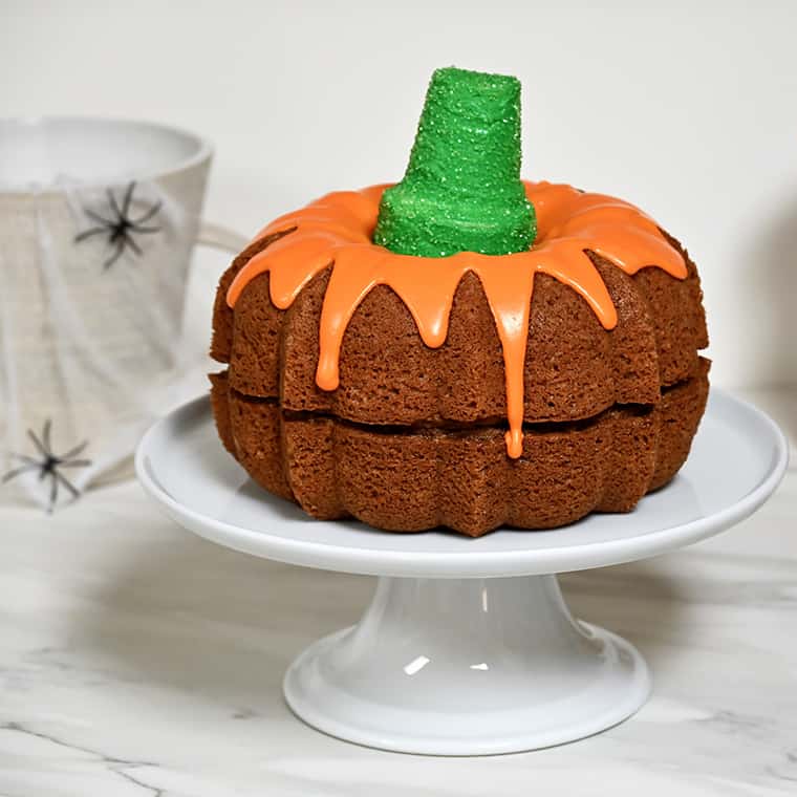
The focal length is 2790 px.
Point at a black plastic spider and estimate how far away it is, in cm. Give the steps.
Pixel: (121, 225)
Edge pixels: (101, 266), (157, 202)
Size in the image = √((157 - 101)² + (266 - 202)²) = 85 px
True size ≈ 4.7 cm
Distance = focal length × true size / size in the image = 2790 × 4.7 / 85 = 154.3 cm
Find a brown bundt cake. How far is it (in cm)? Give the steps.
Pixel: (460, 365)
Edge pixels: (212, 380), (708, 365)
Size in the image = √((708 - 212)² + (380 - 365)²) = 496 px
True size ≈ 22.1 cm
Distance = focal length × true size / size in the image = 2790 × 22.1 / 496 = 124.3 cm
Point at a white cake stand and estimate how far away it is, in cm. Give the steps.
Pixel: (466, 591)
Edge pixels: (174, 518), (773, 490)
Size in the image = √((773 - 174)² + (518 - 490)²) = 600 px
True size ≈ 28.0 cm
Distance = focal length × true size / size in the image = 2790 × 28.0 / 600 = 130.2 cm
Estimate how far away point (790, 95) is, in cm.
170.1
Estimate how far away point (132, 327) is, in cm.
156.4
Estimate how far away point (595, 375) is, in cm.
123.5
